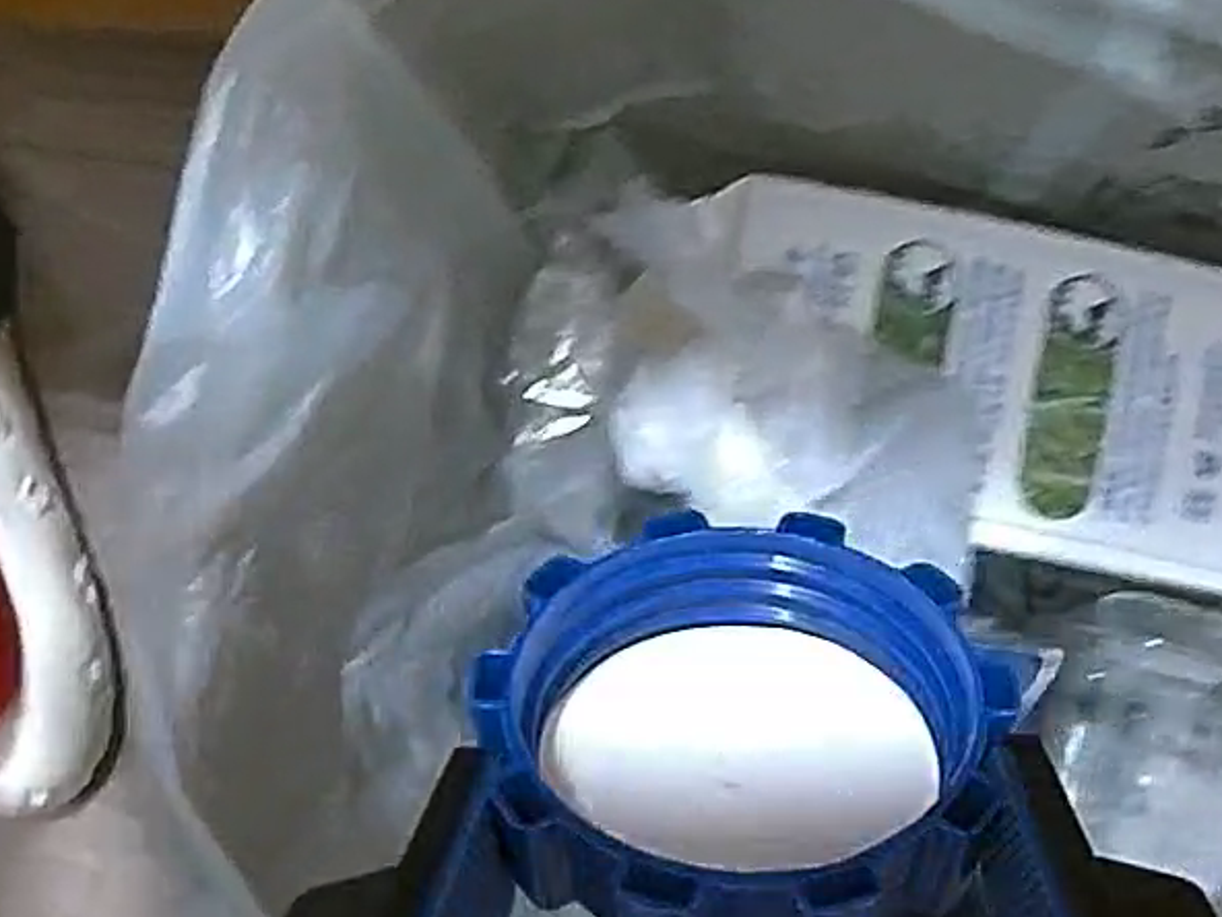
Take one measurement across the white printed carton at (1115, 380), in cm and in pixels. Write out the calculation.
Physical size ≈ 7.1 cm
Endpoints: (1075, 571), (1143, 250)
Apparent size = √((1143 − 1075)² + (571 − 250)²) = 328 px
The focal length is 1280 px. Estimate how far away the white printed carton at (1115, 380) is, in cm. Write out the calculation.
Distance = focal length × physical size / apparent size = 1280 × 7.1 / 328 = 27.7 cm
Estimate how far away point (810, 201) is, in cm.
27.4
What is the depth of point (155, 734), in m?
0.18
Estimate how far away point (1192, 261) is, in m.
0.27
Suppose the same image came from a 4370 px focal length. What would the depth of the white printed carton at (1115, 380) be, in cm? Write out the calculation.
Distance = focal length × physical size / apparent size = 4370 × 7.1 / 328 = 94.6 cm
